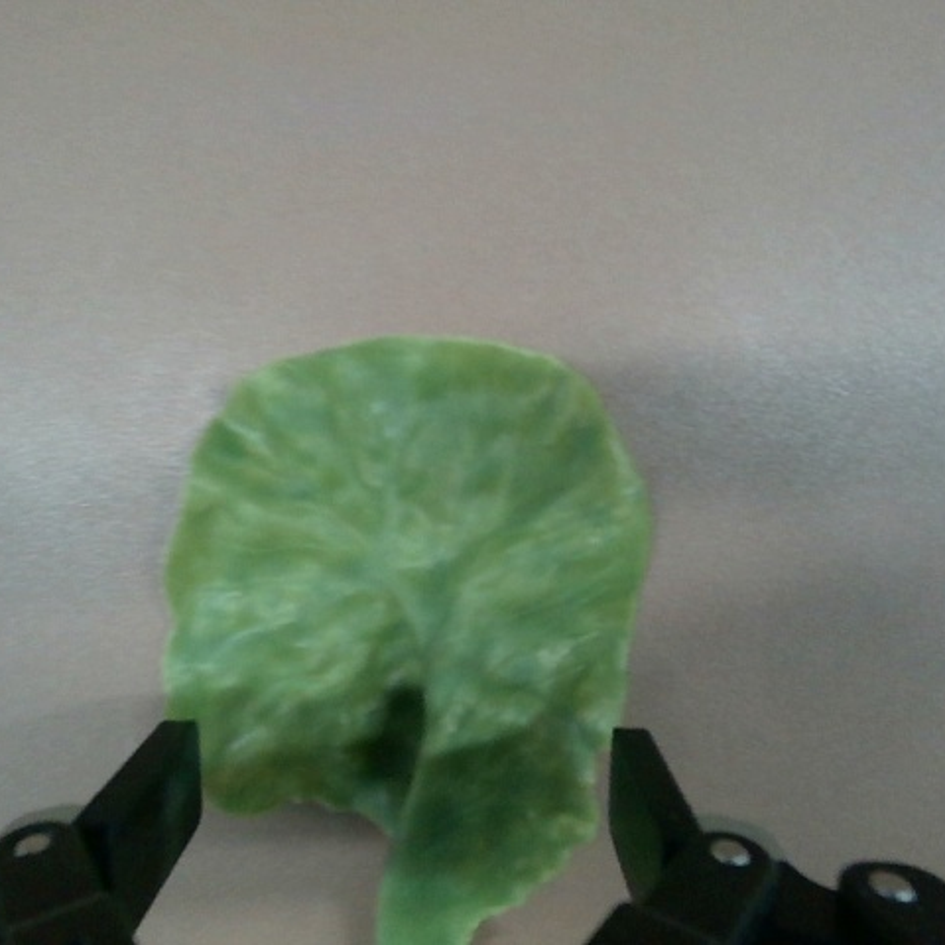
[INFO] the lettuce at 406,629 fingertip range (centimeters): 3.0
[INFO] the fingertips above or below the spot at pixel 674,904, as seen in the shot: above
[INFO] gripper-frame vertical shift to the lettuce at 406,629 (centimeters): up by 2.9
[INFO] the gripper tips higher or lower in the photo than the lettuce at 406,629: lower
